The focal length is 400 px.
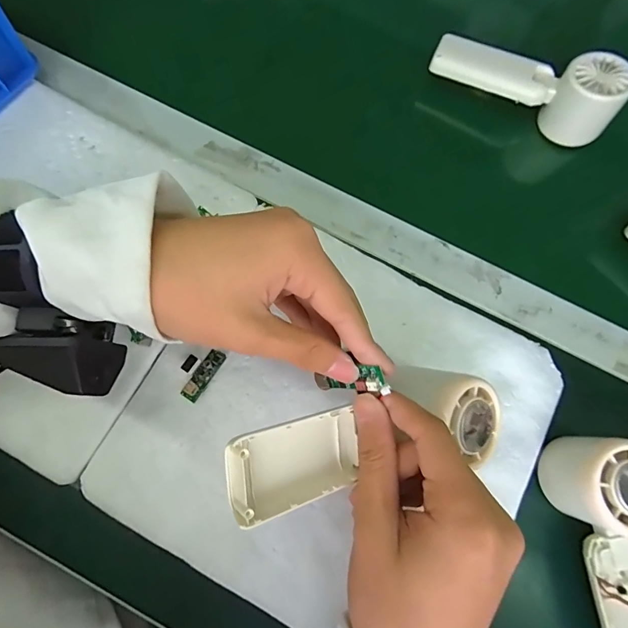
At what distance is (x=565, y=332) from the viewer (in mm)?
335

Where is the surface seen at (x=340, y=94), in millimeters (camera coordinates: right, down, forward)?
(30, -257, 475)

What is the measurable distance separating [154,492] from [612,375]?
354 mm

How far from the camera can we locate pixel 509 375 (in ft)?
1.021

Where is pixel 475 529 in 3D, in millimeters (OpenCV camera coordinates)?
(65, 88, 168)

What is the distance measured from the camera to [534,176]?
0.440 m

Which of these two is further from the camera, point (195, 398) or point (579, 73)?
point (579, 73)

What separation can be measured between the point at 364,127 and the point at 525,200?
0.819ft

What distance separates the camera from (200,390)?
0.277 meters

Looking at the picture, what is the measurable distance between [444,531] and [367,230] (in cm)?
23.7

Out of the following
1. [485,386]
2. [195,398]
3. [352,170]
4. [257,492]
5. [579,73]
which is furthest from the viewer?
[352,170]

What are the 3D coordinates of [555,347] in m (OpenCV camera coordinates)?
(0.191, 0.027, 0.333)

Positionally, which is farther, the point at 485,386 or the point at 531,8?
the point at 531,8

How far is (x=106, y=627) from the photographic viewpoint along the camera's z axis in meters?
0.314

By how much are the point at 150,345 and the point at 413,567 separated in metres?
0.212

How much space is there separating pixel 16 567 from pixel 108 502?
7.2 cm

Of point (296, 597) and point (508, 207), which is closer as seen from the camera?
point (296, 597)

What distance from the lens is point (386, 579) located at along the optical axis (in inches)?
6.97

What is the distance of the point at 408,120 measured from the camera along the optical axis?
1.692ft

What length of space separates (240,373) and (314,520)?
110 millimetres

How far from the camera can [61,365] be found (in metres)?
0.194

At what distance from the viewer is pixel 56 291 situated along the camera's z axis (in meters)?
0.169

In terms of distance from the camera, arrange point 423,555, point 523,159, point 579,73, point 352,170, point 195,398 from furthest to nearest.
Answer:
point 352,170, point 523,159, point 579,73, point 195,398, point 423,555
